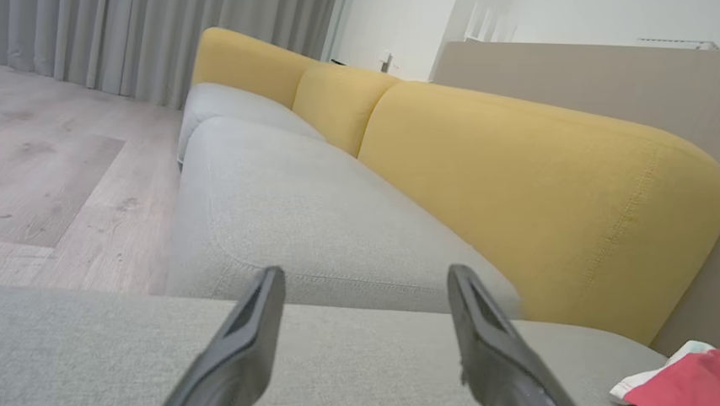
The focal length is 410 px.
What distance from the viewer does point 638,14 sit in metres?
1.351

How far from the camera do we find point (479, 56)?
5.304 ft

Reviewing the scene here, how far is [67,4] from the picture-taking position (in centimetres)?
286.9

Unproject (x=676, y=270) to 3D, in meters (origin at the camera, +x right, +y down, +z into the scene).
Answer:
(0.587, 0.124, 0.737)

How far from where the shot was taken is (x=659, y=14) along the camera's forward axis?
1287 millimetres

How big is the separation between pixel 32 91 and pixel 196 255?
2.566 metres

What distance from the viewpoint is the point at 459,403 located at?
0.940 feet

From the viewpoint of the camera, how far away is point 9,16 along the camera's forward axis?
2771 millimetres

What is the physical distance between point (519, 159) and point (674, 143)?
270 mm

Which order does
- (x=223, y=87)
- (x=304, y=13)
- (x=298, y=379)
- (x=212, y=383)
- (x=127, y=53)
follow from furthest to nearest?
1. (x=304, y=13)
2. (x=127, y=53)
3. (x=223, y=87)
4. (x=298, y=379)
5. (x=212, y=383)

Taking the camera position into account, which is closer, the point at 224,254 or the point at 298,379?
the point at 298,379

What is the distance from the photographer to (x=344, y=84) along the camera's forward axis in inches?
74.87

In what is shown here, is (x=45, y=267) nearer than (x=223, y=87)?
Yes

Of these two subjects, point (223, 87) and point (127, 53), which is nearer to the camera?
point (223, 87)

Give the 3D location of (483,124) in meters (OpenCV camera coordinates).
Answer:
(0.303, -0.190, 1.033)

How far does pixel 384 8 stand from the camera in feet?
8.250

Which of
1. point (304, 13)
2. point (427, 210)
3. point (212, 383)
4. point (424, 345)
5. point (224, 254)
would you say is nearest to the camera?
point (212, 383)

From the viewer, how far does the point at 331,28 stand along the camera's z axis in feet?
11.205

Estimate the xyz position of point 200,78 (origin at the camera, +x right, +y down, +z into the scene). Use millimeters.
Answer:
(-966, -744, 2583)

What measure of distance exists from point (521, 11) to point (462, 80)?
479 millimetres

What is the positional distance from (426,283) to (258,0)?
10.641 ft

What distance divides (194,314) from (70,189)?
1.292 meters

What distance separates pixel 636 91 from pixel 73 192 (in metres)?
1.624
